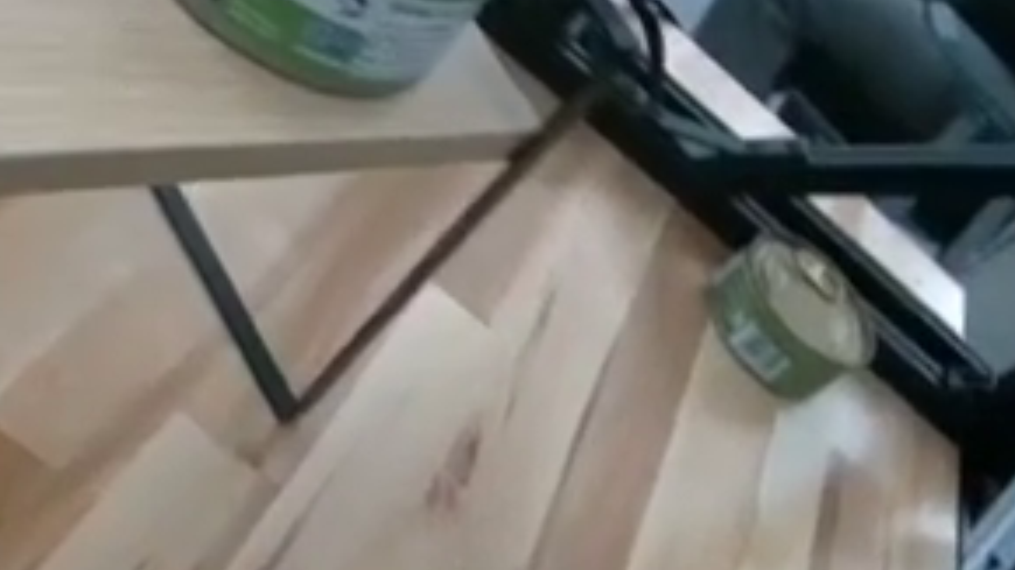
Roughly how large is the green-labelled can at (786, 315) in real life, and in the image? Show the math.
True span ≈ 8.1 cm
Opposite edges: (746, 248), (827, 383)
Span in pixels = √((827 - 746)² + (383 - 248)²) = 157 px
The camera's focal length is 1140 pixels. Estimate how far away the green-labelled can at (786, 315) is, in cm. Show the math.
Depth = focal length · true span / span in pixels = 1140 · 8.1 / 157 = 58.8 cm
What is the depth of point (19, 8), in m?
0.217
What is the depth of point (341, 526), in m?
0.391
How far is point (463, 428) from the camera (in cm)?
44.9
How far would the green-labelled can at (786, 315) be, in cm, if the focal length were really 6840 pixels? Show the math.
Depth = focal length · true span / span in pixels = 6840 · 8.1 / 157 = 352.9 cm
